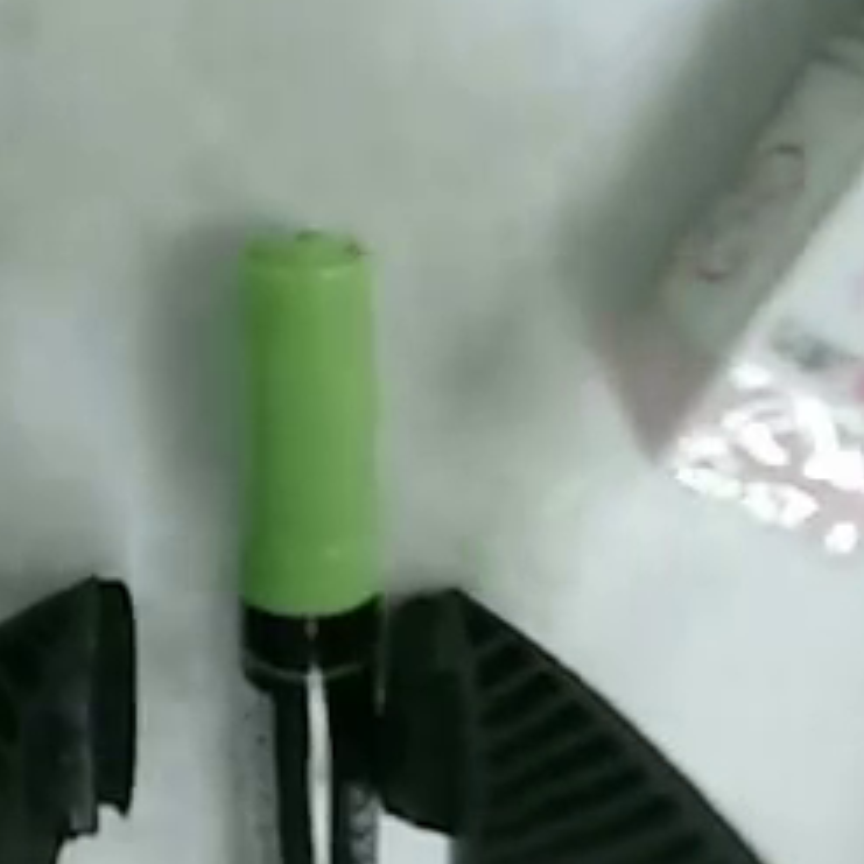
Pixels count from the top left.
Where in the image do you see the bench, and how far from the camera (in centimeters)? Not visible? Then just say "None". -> None
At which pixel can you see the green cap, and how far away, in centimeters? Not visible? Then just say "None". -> (302, 421), 12.2 centimeters
